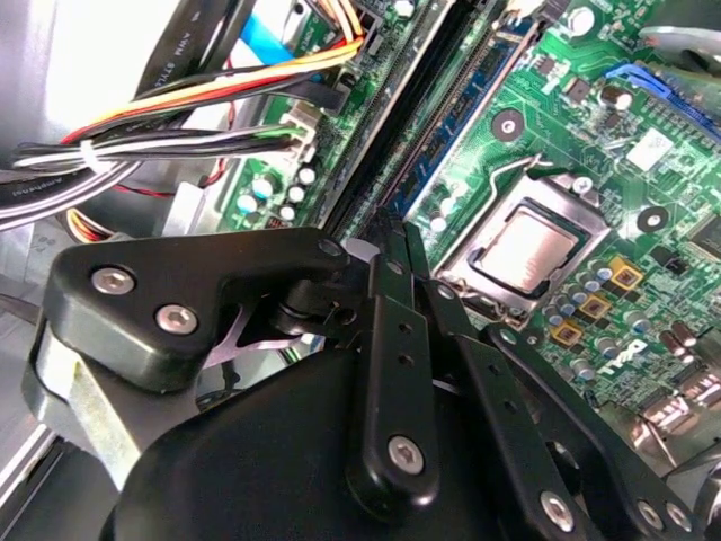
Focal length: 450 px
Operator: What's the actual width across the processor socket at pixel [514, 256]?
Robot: 5.9 cm
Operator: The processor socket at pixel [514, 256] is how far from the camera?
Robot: 18.8 cm
